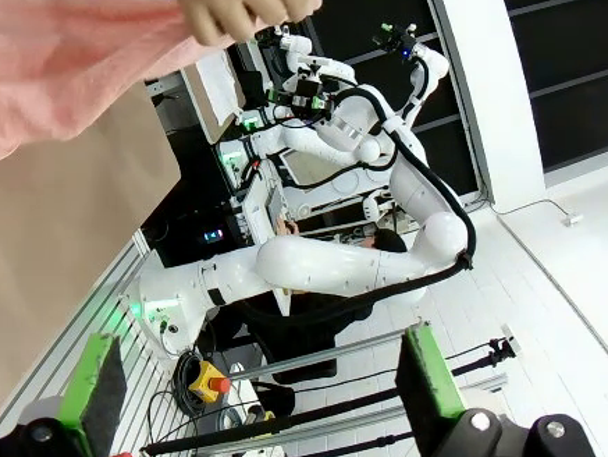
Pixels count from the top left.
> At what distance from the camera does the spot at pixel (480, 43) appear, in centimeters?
Approximately 418.6 cm.
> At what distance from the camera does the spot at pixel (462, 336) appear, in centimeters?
Approximately 329.6 cm.
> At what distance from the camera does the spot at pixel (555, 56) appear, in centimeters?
Approximately 419.2 cm.
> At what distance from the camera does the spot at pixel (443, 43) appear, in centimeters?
Approximately 443.2 cm.
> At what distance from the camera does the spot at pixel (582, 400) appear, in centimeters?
Approximately 230.3 cm.
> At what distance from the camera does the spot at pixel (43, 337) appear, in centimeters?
Approximately 53.6 cm.
